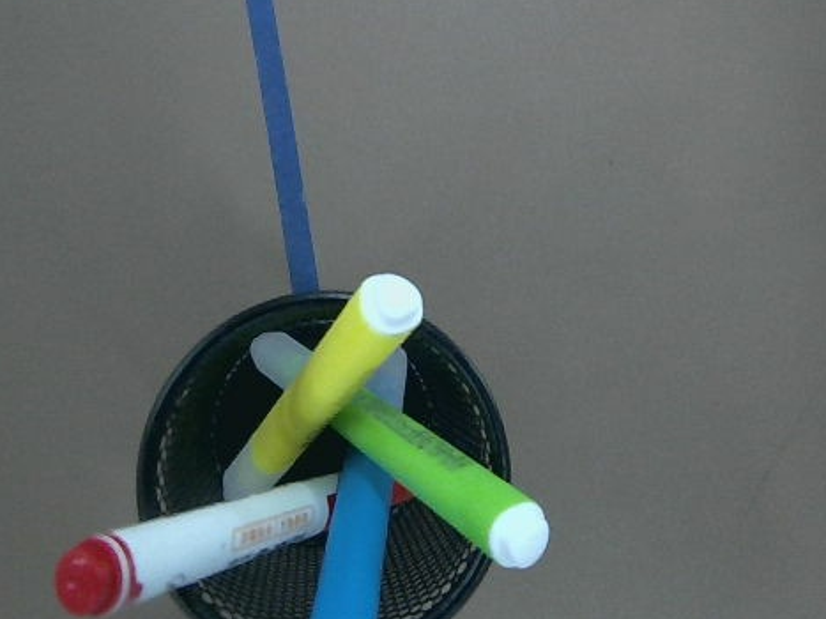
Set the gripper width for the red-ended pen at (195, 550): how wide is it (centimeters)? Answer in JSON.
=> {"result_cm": 1.6}
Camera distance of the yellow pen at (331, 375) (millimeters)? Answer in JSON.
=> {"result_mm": 207}
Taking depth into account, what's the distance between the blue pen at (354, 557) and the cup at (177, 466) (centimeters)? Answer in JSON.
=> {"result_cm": 7.5}
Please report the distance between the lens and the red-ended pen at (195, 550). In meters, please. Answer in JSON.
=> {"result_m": 0.191}
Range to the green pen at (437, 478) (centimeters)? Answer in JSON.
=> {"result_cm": 19.5}
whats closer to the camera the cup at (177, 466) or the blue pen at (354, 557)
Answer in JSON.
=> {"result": "blue pen"}
